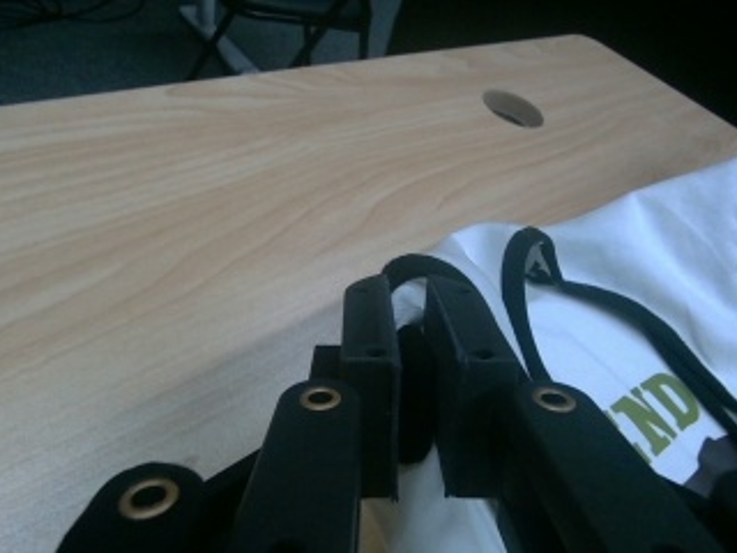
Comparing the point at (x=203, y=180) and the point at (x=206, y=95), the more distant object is the point at (x=206, y=95).
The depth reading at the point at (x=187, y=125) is 258mm.
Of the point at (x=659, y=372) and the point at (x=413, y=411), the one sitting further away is the point at (x=659, y=372).
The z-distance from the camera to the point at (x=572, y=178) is 333mm.
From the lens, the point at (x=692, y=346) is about 239mm away.
